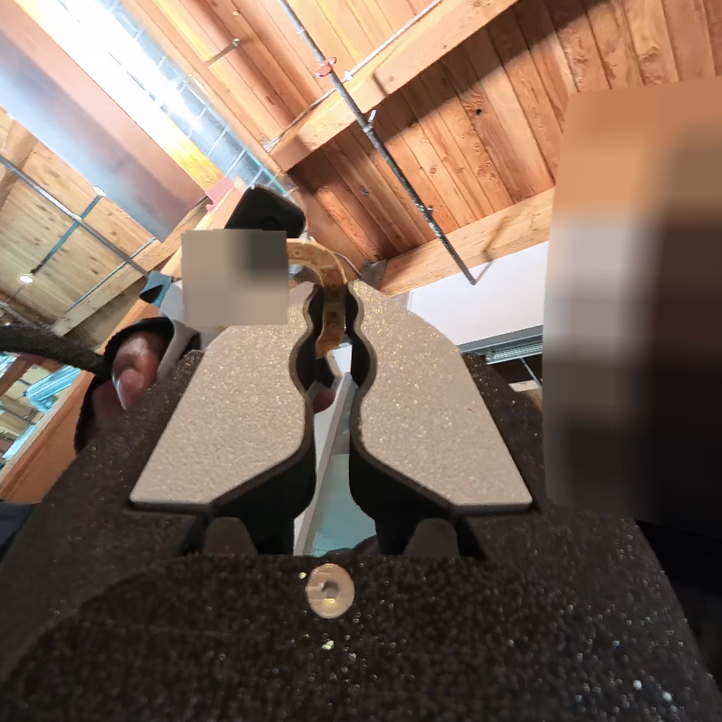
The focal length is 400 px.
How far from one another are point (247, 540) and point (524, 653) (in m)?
0.036

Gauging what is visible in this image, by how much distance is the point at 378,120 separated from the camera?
7.657 ft

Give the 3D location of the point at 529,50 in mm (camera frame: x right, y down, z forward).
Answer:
(852, -1591, 1925)

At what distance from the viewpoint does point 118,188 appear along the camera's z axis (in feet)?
6.135

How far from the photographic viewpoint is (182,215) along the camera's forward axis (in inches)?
84.63

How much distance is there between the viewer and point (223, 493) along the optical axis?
0.065 metres

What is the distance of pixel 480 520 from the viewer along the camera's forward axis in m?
0.065

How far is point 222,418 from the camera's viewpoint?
0.077 metres

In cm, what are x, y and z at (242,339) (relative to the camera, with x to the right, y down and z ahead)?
(-3.0, -0.6, 9.6)

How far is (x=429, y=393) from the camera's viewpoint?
8.6 cm

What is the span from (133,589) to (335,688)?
0.026 metres

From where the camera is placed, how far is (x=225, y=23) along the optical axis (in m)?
2.022

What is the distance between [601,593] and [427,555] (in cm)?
2.3

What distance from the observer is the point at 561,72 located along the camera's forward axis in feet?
6.493

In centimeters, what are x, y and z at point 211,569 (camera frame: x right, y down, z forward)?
(-2.0, 2.6, 5.3)
